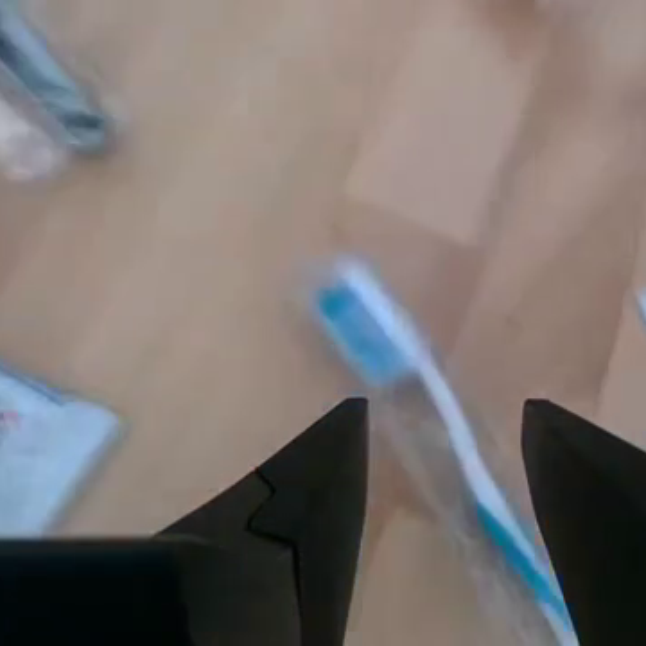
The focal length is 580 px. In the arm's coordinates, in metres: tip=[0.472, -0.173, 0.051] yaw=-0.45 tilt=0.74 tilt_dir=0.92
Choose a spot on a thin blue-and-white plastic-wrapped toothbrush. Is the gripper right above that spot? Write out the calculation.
Thin blue-and-white plastic-wrapped toothbrush: pixel (427, 431)
Going straight down, the gripper lands at: (402, 466)
Offset right in the image ≈ 0.007 m
Offset up in the image ≈ 0.009 m
Image right, in the arm's axes = (cos(yaw), sin(yaw)) = (cos(-0.45), sin(-0.45)) = (0.900, -0.435)
Image up, in the arm's axes = (-sin(yaw), cos(yaw)) = (0.435, 0.900)
Move = offset right × image right + offset up × image up = 0.007 × (0.900, -0.435) + 0.009 × (0.435, 0.900) = (0.010, 0.005) m
Target = tip + move = (0.472, -0.173) + (0.010, 0.005) = (0.482, -0.168) m
Length of the move = √(0.010² + 0.005²) = 0.011 m
Lined up (within 0.02 m)? 0.011 < 0.02, so yes
